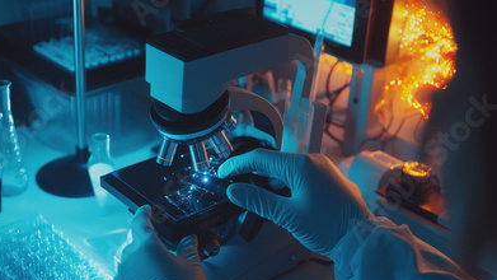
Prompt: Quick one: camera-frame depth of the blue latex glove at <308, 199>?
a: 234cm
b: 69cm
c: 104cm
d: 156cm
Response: c

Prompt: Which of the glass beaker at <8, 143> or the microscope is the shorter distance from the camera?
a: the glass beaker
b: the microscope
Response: b

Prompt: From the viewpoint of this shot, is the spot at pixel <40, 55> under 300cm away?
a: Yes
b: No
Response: a

